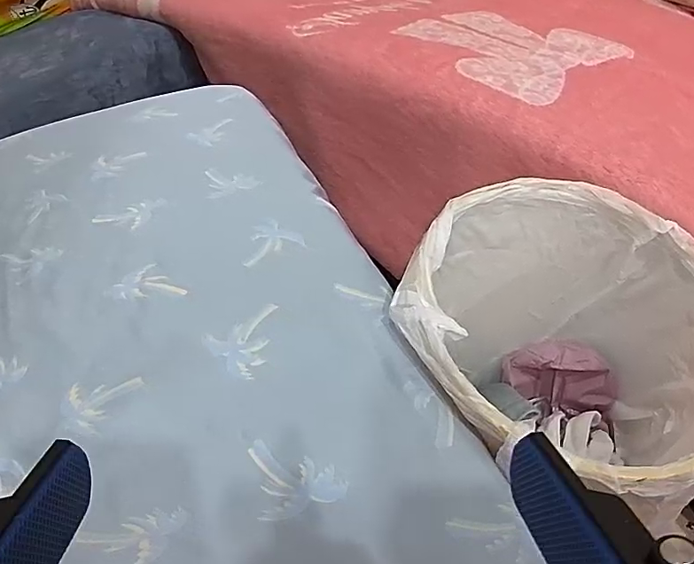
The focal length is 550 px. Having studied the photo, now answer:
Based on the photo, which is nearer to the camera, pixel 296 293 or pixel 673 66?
pixel 296 293

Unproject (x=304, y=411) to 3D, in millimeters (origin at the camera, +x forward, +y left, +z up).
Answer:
(277, 22, -67)

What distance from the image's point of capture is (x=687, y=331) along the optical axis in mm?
362

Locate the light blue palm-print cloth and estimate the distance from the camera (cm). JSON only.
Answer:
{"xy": [24, 329], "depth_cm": 31.2}

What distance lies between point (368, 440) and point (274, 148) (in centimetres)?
29.1

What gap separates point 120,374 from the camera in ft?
0.950

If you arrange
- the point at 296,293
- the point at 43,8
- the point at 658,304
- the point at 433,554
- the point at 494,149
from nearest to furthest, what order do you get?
1. the point at 433,554
2. the point at 296,293
3. the point at 658,304
4. the point at 494,149
5. the point at 43,8

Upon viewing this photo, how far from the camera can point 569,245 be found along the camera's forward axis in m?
0.422

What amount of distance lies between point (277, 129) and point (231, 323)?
245 mm

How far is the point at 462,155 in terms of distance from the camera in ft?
1.577

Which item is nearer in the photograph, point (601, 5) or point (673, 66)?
point (673, 66)

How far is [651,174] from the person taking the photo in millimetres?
382

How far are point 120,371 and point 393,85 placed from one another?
0.367 metres

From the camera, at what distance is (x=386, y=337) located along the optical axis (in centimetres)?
31.3

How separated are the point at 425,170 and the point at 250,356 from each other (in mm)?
297

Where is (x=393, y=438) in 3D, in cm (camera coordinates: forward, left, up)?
(26.6, -2.4, -7.8)

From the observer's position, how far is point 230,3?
677mm

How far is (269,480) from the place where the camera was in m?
0.248
